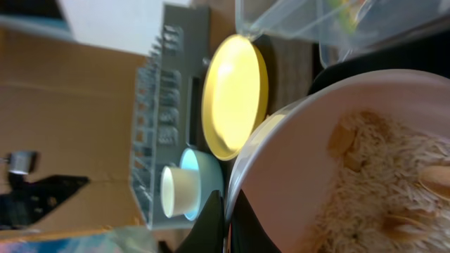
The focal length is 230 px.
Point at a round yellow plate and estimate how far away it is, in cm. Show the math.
Position in the image: (236, 86)
Endpoints: (230, 159), (239, 36)
Size in the image = sqrt((239 - 230)^2 + (159 - 36)^2) = 123 px
True size: about 17.7 cm
Distance = focal length * true size / size in the image = 230 * 17.7 / 123 = 33.1 cm
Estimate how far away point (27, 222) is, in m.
0.389
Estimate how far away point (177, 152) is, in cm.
46.3
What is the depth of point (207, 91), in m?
0.427
